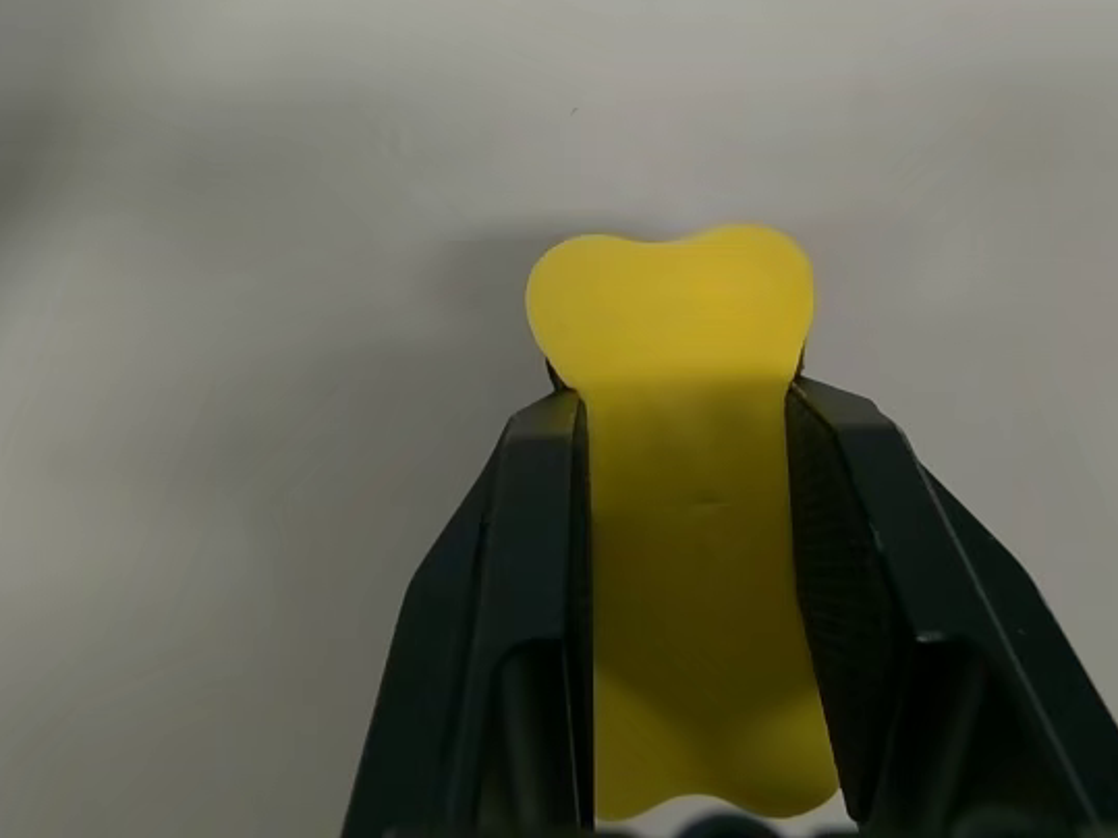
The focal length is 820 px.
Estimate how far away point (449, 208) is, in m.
0.144
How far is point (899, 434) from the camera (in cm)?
7.5
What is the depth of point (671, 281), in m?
0.097
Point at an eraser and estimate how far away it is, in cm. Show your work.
Position in the image: (679, 320)
Opposite edges: (667, 242), (693, 793)
Size in pixels = sqrt((693 - 667)**2 + (793 - 242)**2) = 552 px
True size ~ 6.0 cm
Depth = focal length * true size / size in pixels = 820 * 6.0 / 552 = 8.9 cm
